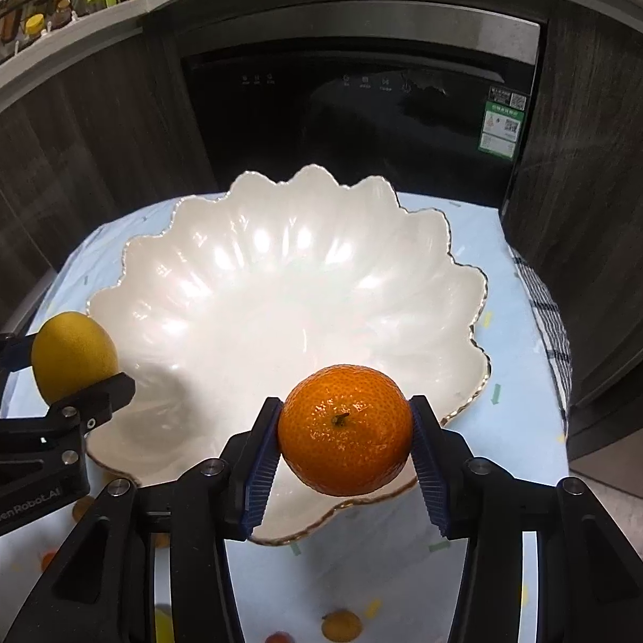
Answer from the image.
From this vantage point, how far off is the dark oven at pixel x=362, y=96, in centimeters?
35.3 centimeters.
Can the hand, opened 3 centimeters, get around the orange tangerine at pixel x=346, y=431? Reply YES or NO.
NO.
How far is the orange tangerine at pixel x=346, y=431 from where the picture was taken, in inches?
3.6 inches.
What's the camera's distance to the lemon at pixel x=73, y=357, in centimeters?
11.7 centimeters.
